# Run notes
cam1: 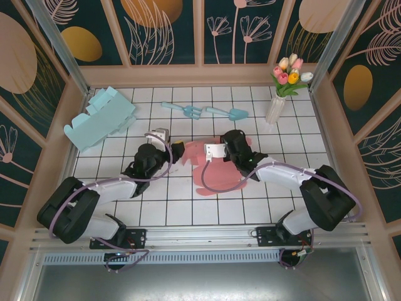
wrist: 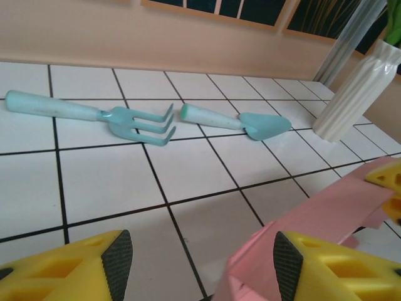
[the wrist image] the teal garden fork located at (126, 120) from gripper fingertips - 0.281 m
